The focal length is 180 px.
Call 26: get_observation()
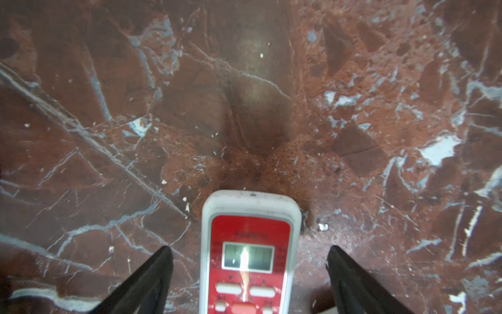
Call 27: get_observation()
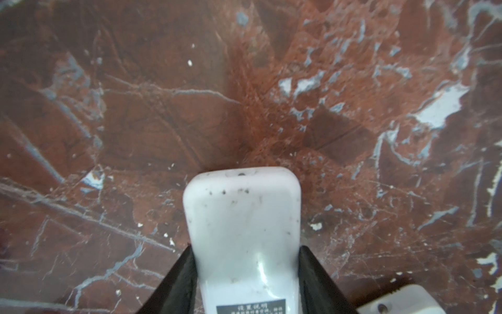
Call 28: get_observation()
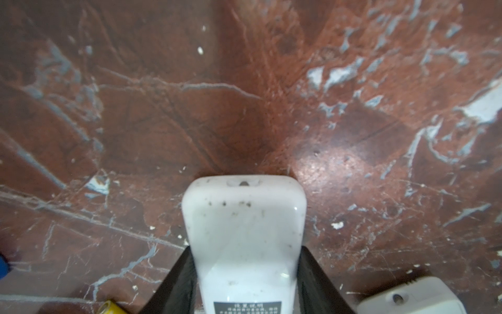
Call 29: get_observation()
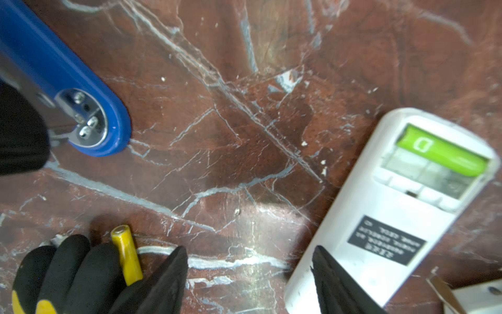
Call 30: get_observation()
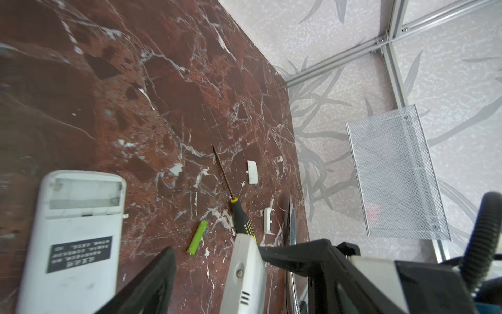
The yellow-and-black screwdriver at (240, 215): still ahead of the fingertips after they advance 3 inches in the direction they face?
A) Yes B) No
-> A
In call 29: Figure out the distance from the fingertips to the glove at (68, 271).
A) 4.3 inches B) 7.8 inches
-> A
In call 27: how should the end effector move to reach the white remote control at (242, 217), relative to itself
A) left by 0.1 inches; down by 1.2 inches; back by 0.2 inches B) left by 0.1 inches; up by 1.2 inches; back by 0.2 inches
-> B
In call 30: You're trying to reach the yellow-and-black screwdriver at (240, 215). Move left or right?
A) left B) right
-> A
